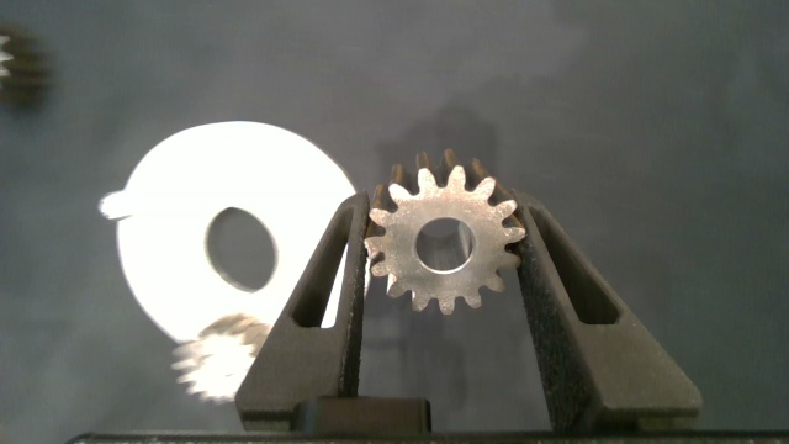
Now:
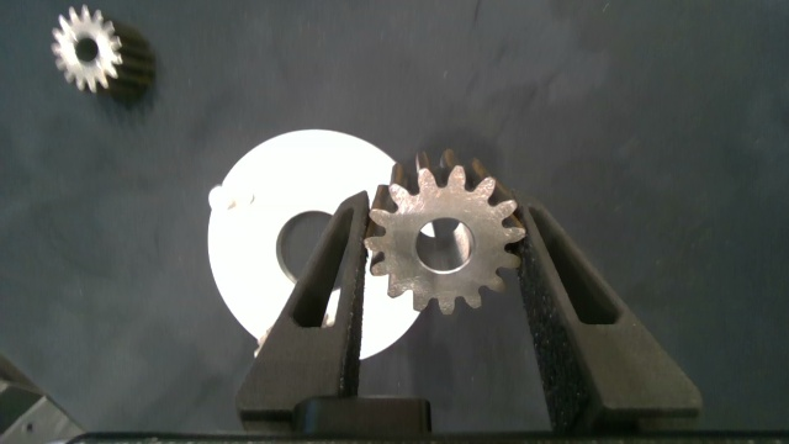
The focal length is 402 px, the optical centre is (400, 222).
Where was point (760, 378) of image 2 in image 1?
[702, 336]
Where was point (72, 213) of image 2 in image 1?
out of view
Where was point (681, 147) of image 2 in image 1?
[598, 101]
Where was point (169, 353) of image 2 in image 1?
[103, 371]
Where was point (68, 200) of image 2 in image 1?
out of view
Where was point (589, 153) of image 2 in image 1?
[503, 117]
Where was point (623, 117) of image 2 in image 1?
[534, 75]
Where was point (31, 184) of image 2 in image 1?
out of view
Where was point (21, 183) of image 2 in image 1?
out of view
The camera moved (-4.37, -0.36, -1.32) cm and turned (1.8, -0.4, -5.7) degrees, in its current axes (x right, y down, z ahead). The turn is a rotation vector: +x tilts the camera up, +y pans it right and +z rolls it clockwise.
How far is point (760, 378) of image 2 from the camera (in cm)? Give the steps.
In image 1: (702, 336)
Lens distortion: small
With the camera's turn undone = (702, 336) rotated by (-1.8, 0.4, 5.7) degrees = (696, 381)
Shift in x = 696 - 760 = -64 px
Pixels from centre = 696 - 400 = 296 px
Depth = (focal length * move right - pixels from centre * move ahead) / shift = (402 * (-4.37) - 296 * (-1.32)) / (-64) = (-1756.74 - (-390.72)) / (-64) = -1366.02 / (-64) = 21.3 cm
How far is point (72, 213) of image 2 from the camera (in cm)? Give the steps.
In image 1: out of view, so can't triangulate
Depth: about 26.5 cm
